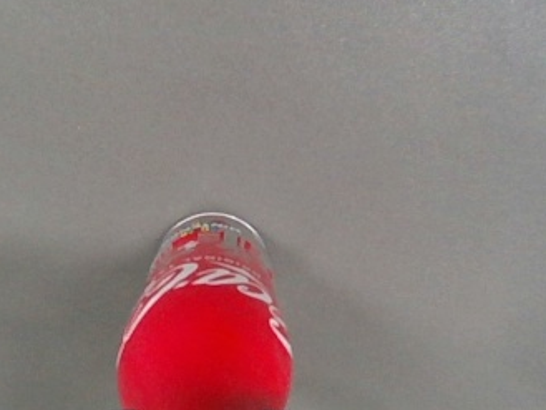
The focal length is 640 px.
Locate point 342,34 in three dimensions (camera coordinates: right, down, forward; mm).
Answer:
(29, -73, 278)

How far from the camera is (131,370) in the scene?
169 millimetres

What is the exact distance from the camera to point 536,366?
1.013ft

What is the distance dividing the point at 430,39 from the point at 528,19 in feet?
0.14

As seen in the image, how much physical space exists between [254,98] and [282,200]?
0.05 m

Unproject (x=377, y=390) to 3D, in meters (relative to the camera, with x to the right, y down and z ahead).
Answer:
(0.050, 0.090, 0.308)

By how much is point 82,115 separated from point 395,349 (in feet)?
0.59

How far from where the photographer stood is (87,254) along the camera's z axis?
29.1cm

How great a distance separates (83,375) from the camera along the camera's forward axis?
0.30m

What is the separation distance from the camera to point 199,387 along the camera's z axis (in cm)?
15.4

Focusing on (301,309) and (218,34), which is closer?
(218,34)

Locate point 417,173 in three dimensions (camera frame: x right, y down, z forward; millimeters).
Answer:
(64, -14, 290)

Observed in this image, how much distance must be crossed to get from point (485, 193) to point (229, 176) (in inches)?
4.52

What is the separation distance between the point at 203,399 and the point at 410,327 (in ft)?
0.57

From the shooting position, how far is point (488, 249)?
11.72 inches

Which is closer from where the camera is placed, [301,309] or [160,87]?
[160,87]

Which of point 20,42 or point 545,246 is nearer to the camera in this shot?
point 20,42

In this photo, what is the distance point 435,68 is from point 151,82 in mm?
123

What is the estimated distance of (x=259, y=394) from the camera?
162 mm

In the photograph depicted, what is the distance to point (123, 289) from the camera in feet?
0.97

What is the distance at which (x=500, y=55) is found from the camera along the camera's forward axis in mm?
283
